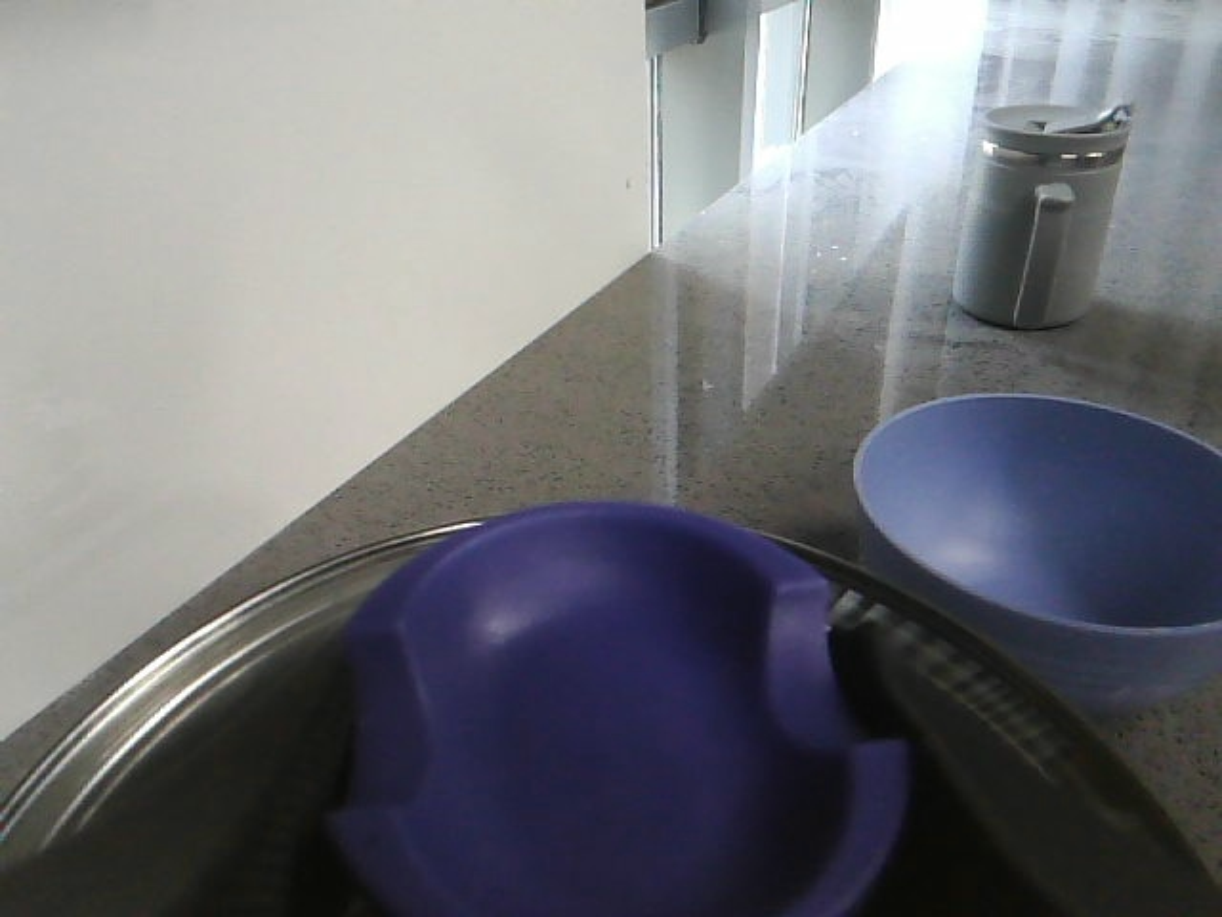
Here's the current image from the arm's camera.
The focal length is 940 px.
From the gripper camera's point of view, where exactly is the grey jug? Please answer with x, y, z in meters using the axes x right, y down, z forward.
(0.262, -0.154, 0.567)

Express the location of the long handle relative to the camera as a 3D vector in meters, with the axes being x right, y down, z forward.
(0.260, -0.129, 0.558)

